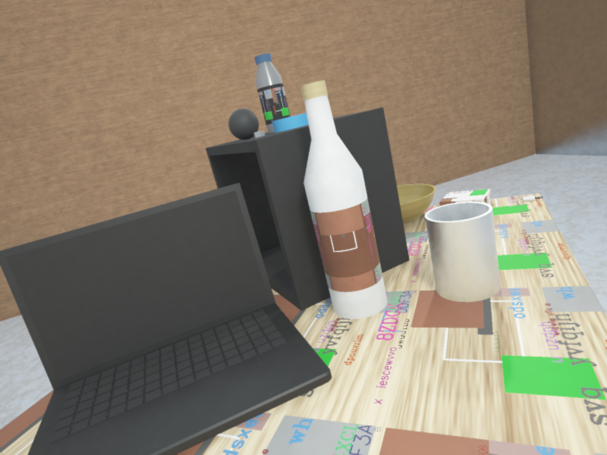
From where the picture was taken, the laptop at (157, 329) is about 54.0 cm away.
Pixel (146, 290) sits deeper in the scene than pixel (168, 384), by 7.7 cm.
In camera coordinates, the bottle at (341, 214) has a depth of 47.7 cm.
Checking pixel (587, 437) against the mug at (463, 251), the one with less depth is pixel (587, 437).
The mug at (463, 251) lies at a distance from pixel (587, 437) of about 22.6 cm.
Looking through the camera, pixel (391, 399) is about 36.7 cm away.
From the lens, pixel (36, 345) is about 49.3 cm away.
